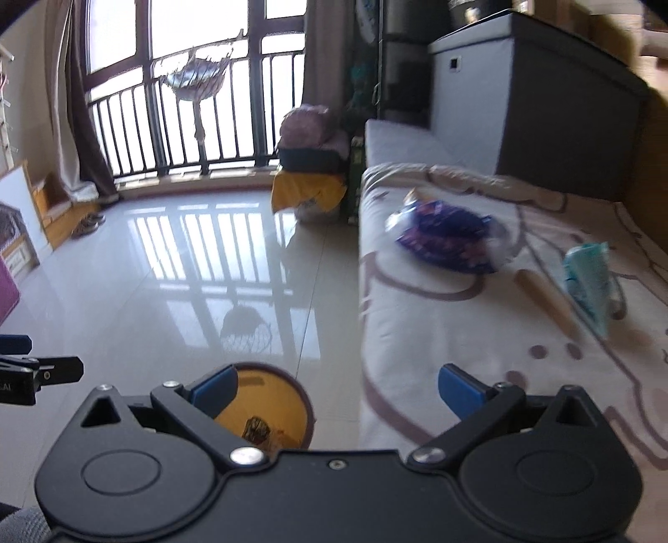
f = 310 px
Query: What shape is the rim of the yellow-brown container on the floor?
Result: Round
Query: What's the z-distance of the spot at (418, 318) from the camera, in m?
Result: It's 0.253 m away.
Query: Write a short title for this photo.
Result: Gripper in a Sunlit Bedroom
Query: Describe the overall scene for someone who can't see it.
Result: A dark gripper with blue pads reaches into a bright room with a shiny tiled floor and tall windows behind a railing. On the right is a surface covered in a pale patterned sheet, with a purple package and a teal item on it and a large grey box behind them. Curtains, a pile of folded fabric and a pair of shoes can be seen farther back.
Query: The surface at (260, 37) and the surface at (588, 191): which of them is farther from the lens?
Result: That would be the surface at (260, 37).
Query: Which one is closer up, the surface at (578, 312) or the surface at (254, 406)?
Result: The nearer one is the surface at (578, 312).
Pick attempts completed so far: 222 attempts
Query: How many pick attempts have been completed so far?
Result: 222 attempts
